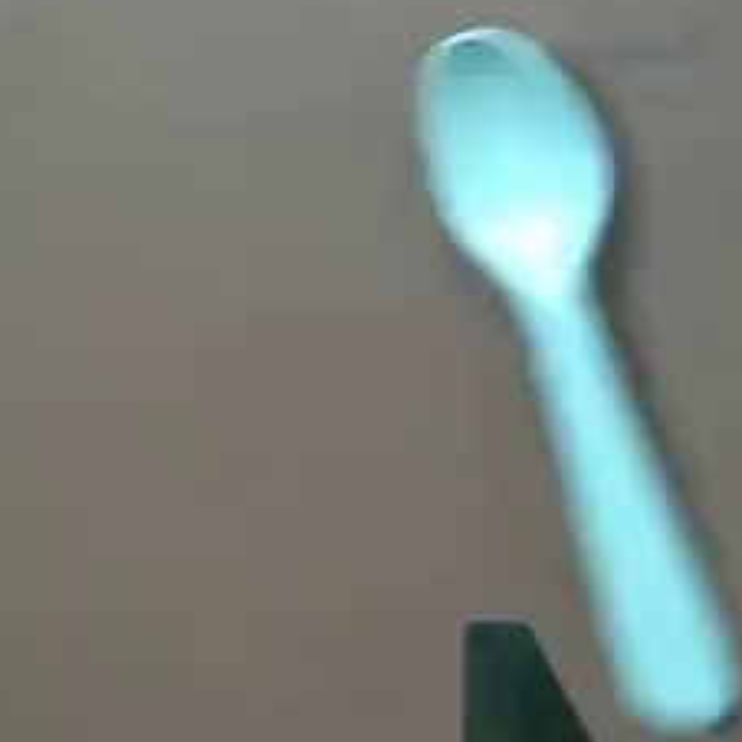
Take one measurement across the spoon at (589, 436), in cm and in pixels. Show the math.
True span ≈ 16.1 cm
Edge pixels: (485, 28), (664, 731)
Span in pixels = √((664 − 485)² + (731 − 28)²) = 725 px
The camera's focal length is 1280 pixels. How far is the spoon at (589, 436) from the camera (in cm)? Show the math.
Depth = focal length × true span ÷ span in pixels = 1280 × 16.1 ÷ 725 = 28.4 cm
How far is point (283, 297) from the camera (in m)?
0.30
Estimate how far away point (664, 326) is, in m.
0.26
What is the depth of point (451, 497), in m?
0.29
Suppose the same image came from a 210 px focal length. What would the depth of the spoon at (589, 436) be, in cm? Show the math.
Depth = focal length × true span ÷ span in pixels = 210 × 16.1 ÷ 725 = 4.7 cm
